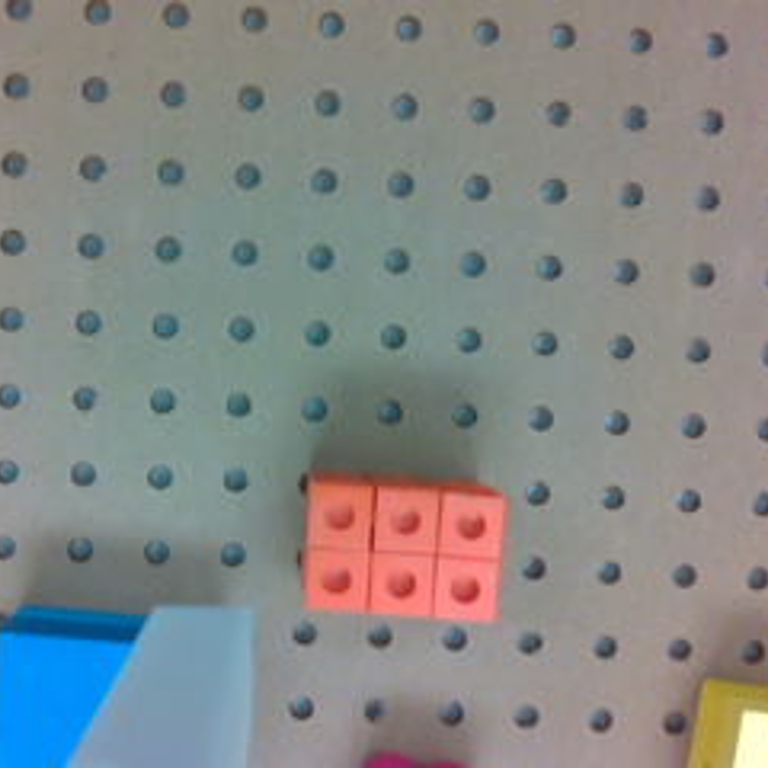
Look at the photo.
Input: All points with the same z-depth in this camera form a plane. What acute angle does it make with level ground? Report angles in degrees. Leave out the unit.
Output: 7
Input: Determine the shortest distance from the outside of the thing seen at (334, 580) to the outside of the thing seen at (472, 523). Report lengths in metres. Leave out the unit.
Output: 0.021
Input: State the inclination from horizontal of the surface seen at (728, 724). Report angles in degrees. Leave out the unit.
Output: 89
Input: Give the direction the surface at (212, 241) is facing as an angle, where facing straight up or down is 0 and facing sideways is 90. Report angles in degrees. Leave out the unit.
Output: 0
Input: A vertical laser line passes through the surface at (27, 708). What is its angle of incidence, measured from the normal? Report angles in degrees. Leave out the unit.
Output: 2
